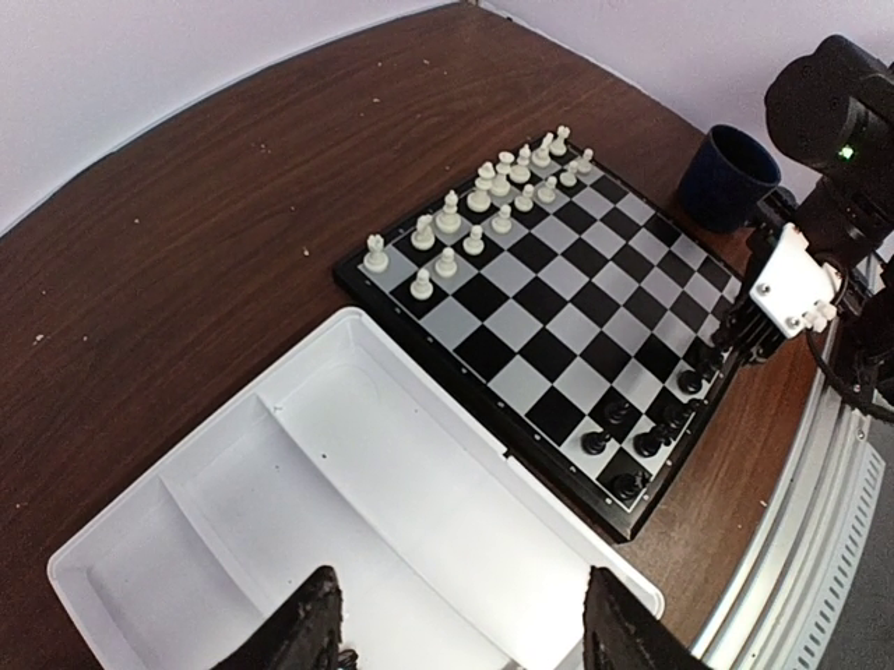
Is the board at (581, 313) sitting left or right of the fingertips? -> right
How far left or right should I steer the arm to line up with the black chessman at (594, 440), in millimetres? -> right by 84mm
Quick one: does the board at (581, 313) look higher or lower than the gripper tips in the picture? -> higher
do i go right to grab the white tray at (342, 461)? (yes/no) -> no
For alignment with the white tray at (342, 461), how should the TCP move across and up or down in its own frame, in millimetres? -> left by 76mm and down by 95mm
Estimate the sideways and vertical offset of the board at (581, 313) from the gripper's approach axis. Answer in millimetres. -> right by 88mm and down by 31mm
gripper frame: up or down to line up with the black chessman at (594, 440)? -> down
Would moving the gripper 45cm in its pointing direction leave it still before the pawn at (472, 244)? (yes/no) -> no
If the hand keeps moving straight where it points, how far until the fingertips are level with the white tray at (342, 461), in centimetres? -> 16.7cm
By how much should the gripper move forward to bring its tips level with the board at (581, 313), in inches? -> 10.4in
